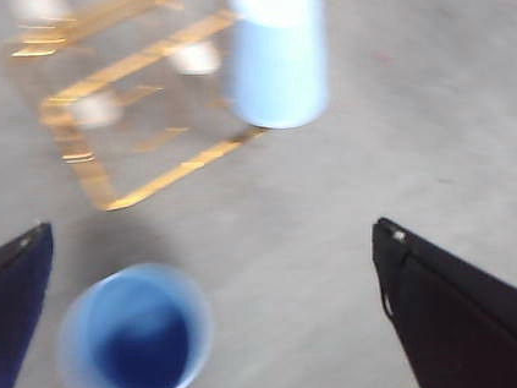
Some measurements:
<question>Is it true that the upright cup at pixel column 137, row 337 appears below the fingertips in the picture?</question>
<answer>yes</answer>
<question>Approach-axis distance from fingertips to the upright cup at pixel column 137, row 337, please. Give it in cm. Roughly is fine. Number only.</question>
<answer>21</answer>
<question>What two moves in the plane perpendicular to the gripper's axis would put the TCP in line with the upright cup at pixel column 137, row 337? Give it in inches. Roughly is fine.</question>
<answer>left by 2, down by 8</answer>
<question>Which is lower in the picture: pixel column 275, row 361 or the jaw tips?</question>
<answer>pixel column 275, row 361</answer>
